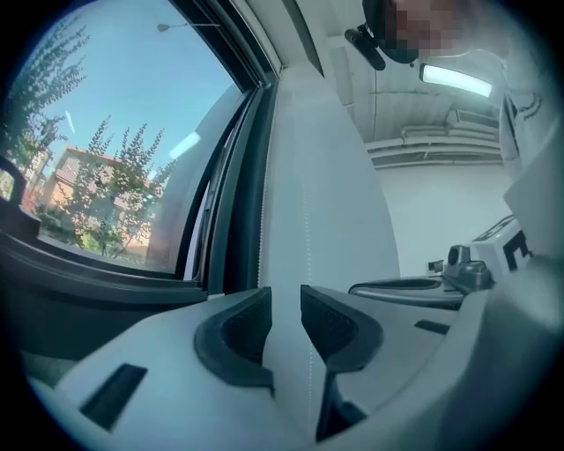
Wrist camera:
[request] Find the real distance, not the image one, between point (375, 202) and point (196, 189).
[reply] approximately 343 millimeters
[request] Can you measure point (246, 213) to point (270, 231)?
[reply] approximately 56 millimeters
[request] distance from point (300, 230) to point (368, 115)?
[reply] approximately 2040 millimeters
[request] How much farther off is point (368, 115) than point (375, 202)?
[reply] approximately 1064 millimeters
